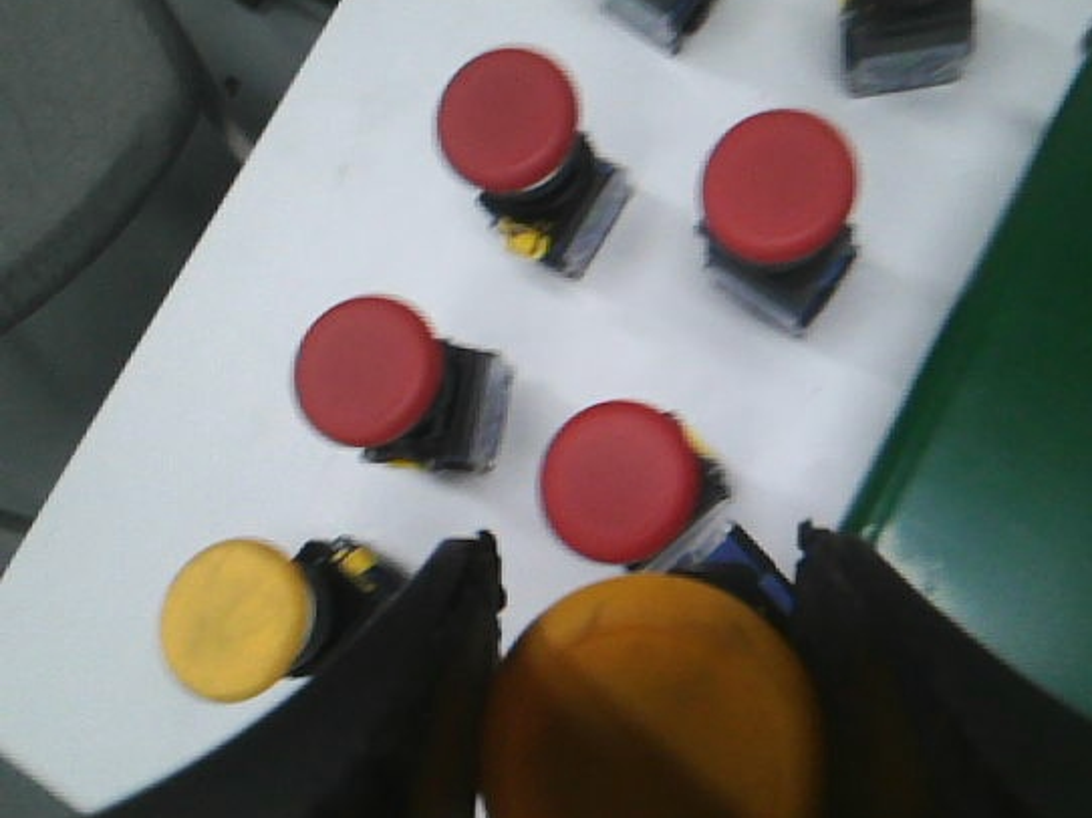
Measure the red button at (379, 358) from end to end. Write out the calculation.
Actual size ~ 3.8 cm
Edge pixels: (313, 424), (422, 316)
Apparent size = sqrt((422 - 313)**2 + (424 - 316)**2) = 153 px
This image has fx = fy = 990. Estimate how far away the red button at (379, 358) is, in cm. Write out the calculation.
Distance = focal length * actual size / apparent size = 990 * 3.8 / 153 = 24.6 cm
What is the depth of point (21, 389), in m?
1.196
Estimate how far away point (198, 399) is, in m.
0.335
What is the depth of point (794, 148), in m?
0.239
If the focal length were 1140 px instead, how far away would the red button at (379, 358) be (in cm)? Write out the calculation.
Distance = focal length * actual size / apparent size = 1140 * 3.8 / 153 = 28.3 cm
